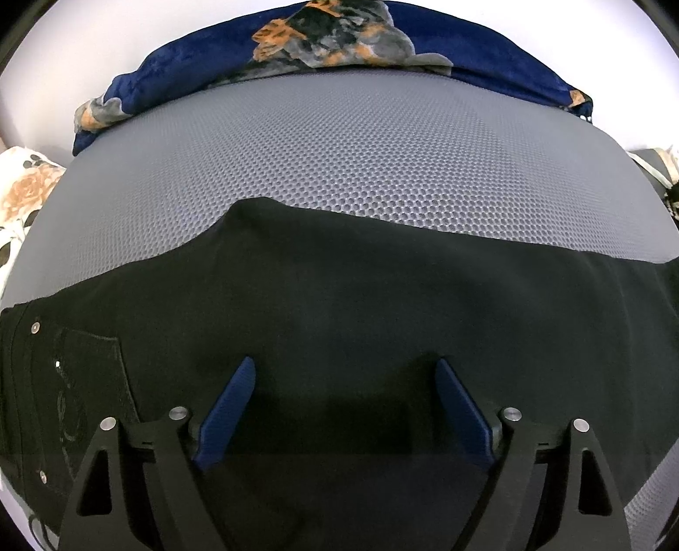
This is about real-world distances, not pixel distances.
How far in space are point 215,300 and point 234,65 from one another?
1.195 feet

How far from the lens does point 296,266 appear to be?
133mm

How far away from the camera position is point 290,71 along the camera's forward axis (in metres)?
0.307

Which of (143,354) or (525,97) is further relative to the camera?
(525,97)

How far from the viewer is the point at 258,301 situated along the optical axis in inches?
4.90

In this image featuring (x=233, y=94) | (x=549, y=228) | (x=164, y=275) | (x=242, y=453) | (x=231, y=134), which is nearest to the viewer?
(x=242, y=453)

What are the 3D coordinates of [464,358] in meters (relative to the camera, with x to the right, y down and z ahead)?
(0.059, 0.039, 0.113)

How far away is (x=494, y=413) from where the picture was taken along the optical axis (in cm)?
6.7

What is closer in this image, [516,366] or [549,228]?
[516,366]

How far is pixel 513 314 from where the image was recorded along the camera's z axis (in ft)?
0.400

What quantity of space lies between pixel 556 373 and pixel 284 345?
14.6 cm

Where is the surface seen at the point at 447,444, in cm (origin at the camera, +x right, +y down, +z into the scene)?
(4.7, 7.3, 9.4)

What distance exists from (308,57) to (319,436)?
420 millimetres

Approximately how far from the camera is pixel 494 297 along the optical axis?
0.126m

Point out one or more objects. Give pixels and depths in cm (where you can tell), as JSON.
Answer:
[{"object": "blue blanket", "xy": [189, 76], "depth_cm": 27.7}, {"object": "black pants", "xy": [343, 304], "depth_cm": 12.5}, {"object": "riveted pocket", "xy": [80, 374]}, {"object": "grey mesh mattress", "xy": [343, 142]}]

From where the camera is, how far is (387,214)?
0.164m

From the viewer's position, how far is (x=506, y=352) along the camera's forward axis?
113mm

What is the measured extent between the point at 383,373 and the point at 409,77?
1.264ft
